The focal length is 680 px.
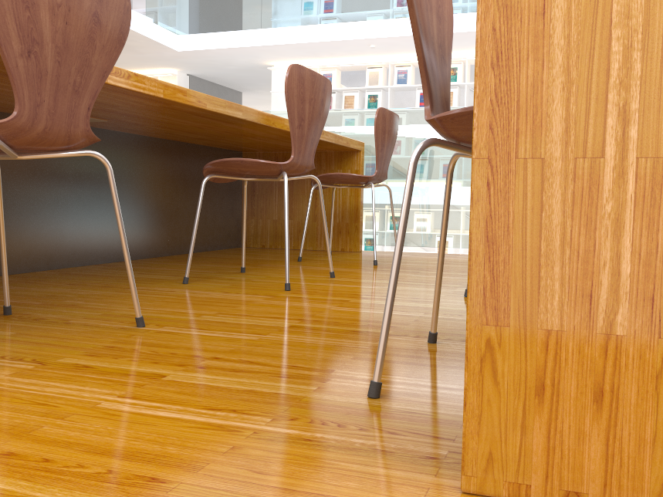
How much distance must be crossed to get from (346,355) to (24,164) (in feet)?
5.61

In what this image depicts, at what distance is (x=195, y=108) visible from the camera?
214cm

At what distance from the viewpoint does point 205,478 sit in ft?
2.17

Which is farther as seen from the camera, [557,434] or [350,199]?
[350,199]

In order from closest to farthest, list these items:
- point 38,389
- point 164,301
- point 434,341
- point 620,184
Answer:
1. point 620,184
2. point 38,389
3. point 434,341
4. point 164,301

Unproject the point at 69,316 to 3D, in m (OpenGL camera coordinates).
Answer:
(-0.60, -0.16, -1.57)

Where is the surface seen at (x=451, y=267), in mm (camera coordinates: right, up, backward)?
(522, -82, -2969)

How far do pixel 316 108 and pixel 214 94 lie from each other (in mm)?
10232

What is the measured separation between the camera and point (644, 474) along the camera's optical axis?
58cm

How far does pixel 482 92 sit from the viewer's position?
611mm

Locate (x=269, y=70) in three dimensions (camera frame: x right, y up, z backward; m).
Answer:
(-0.97, 2.81, -10.83)

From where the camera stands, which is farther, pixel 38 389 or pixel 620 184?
pixel 38 389

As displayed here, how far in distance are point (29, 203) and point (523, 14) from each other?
7.33ft

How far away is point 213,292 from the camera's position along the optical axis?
2007 mm

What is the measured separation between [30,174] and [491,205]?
2215 millimetres

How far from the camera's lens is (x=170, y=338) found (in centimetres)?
133

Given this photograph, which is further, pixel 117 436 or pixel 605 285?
pixel 117 436

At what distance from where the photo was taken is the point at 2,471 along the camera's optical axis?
670 mm

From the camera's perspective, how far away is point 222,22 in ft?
30.9

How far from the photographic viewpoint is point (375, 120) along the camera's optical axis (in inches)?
117

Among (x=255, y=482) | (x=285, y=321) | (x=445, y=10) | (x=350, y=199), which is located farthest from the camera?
(x=350, y=199)

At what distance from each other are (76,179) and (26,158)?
57.3 inches

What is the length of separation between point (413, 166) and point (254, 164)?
4.04ft
